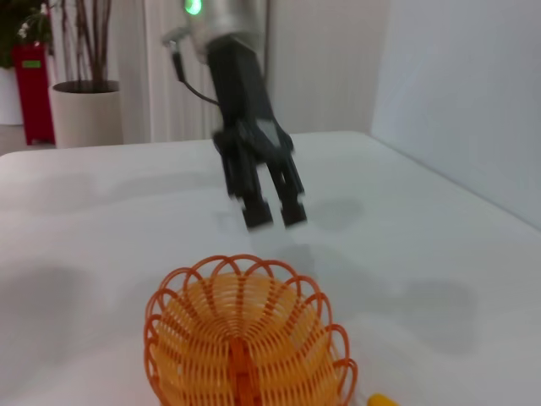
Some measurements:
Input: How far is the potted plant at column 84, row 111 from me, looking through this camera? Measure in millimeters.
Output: Maybe 2176 millimeters.
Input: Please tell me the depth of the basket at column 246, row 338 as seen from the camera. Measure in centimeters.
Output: Roughly 35.3 centimeters from the viewpoint.
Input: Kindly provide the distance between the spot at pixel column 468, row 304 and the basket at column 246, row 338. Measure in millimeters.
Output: Roughly 214 millimeters.
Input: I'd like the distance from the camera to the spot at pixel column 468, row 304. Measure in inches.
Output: It's about 17.8 inches away.
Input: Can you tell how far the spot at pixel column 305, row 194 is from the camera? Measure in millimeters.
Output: It's roughly 683 millimeters from the lens.
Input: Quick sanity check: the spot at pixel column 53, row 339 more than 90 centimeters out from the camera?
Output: no
